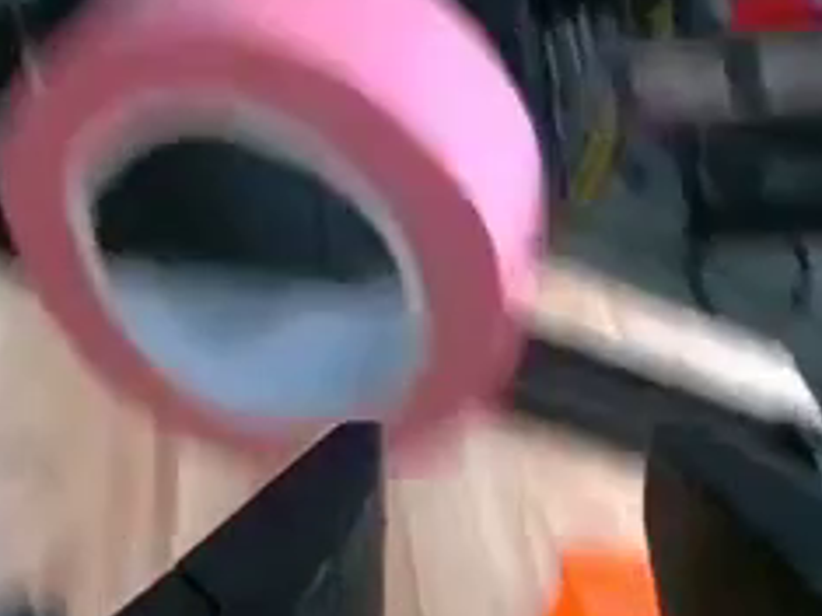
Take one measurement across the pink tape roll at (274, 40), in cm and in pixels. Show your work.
Actual size ≈ 5.8 cm
Edges: (60, 326), (500, 67)
Size in the image = √((500 - 60)² + (326 - 67)²) = 511 px
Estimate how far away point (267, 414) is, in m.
0.127
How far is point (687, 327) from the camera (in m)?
0.750
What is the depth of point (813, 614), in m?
0.070
